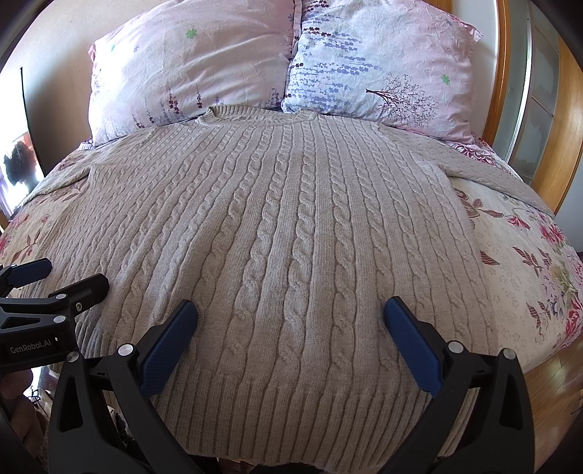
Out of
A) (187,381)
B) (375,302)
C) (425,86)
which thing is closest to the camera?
(187,381)

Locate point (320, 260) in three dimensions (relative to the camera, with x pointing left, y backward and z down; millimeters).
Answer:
(-17, -129, 14)

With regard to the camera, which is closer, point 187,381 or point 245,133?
point 187,381

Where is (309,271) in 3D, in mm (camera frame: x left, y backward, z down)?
(-10, -123, 19)

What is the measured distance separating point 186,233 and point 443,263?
178mm

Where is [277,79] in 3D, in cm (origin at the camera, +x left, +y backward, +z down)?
(2.8, -36.4, -31.0)

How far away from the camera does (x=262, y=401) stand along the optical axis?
0.076 m

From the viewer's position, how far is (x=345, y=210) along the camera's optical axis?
164 mm

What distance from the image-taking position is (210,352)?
3.59 inches

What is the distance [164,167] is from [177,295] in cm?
18.7

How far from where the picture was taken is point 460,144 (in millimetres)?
337

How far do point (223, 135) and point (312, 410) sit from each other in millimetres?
337

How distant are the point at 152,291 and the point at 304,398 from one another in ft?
0.328

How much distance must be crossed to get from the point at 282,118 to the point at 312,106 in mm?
63

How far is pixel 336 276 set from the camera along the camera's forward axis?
12.1 cm

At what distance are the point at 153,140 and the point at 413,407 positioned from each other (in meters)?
0.464

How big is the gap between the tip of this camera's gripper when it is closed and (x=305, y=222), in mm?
52

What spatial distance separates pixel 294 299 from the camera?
111mm

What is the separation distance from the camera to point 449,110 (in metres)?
0.300

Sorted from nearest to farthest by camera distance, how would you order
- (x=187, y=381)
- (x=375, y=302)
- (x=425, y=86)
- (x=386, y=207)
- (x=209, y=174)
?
(x=187, y=381), (x=375, y=302), (x=386, y=207), (x=209, y=174), (x=425, y=86)

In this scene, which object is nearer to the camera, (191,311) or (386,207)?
(191,311)

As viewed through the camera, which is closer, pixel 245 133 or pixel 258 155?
pixel 258 155

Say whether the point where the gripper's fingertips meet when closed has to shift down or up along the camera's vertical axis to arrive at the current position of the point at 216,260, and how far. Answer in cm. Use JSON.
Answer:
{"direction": "up", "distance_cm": 2.2}

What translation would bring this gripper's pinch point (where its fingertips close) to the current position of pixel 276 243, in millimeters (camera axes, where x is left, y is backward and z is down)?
(10, -10, -33)

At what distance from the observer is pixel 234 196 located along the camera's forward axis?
0.582 feet

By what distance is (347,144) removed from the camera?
0.267m

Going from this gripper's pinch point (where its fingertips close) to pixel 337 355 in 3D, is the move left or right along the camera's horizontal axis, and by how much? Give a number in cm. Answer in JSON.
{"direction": "right", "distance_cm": 2.0}
